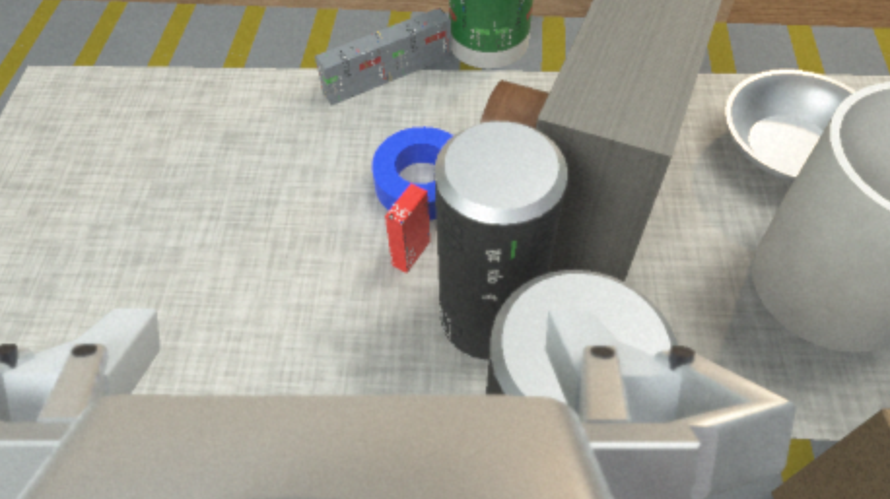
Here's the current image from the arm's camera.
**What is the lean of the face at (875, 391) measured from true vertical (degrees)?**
About 90 deg

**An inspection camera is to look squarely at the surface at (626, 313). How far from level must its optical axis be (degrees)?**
About 90 deg

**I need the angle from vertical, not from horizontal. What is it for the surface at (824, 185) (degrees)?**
About 0 deg

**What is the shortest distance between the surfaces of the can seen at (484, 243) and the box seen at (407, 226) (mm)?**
About 27 millimetres

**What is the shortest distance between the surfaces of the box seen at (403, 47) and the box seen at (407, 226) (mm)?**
About 123 millimetres

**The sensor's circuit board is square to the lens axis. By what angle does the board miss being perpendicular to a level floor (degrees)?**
About 57 deg

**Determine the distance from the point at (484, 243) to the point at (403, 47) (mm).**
About 238 millimetres

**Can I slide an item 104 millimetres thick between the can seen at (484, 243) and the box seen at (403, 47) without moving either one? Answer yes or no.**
Yes

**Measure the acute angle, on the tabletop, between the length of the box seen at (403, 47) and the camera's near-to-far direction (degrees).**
About 62 deg

